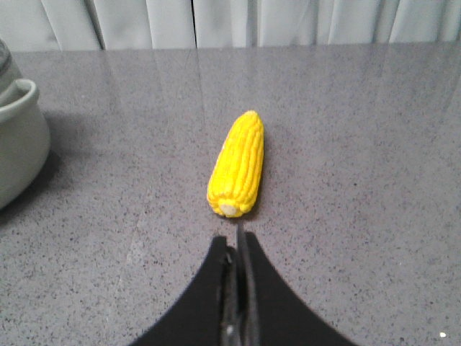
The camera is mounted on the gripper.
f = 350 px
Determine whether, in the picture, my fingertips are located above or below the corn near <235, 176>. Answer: below
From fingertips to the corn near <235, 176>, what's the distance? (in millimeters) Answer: 240 millimeters
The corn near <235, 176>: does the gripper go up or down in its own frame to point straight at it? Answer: down
